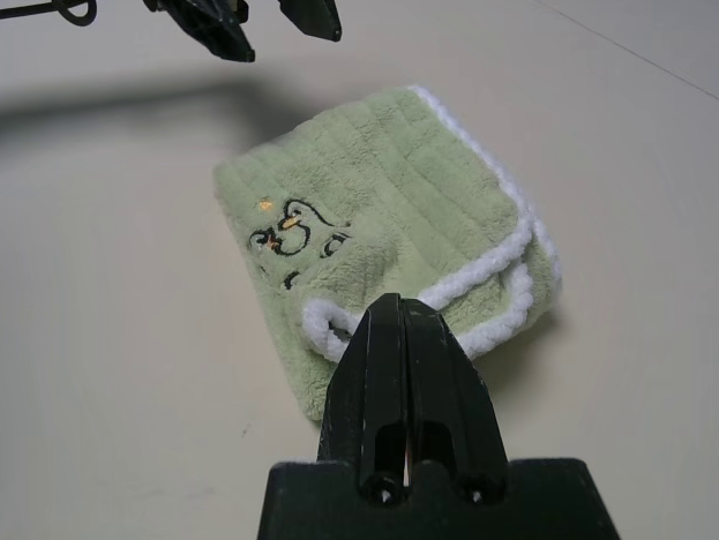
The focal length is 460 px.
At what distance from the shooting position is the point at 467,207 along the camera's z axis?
0.20m

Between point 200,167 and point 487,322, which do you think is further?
point 200,167

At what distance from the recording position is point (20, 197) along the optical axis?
0.26 meters

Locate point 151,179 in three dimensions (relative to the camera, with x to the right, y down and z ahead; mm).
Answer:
(-129, -56, 279)

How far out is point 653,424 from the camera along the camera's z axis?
192mm

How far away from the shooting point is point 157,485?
0.17m

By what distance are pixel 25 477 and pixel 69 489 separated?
0.02 metres

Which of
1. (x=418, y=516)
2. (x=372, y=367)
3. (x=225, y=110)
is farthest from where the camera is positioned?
(x=225, y=110)

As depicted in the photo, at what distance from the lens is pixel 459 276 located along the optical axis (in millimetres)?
182

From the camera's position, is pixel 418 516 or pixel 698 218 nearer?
pixel 418 516

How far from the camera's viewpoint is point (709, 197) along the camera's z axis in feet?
0.97

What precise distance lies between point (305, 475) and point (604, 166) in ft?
1.06

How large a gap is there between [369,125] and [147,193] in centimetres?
14.1

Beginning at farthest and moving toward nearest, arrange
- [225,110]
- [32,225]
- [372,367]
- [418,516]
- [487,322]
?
[225,110] > [32,225] > [487,322] > [372,367] > [418,516]

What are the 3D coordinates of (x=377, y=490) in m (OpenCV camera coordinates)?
(0.003, 0.031, 0.064)

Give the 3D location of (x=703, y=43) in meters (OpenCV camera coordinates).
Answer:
(0.347, -0.229, 0.461)

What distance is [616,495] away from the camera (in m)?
0.17

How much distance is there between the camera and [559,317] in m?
0.23

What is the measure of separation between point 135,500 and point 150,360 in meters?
0.06

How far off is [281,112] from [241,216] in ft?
0.45

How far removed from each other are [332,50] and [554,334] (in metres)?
0.32

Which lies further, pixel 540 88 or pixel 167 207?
pixel 540 88

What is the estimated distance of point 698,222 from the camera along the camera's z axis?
0.919ft
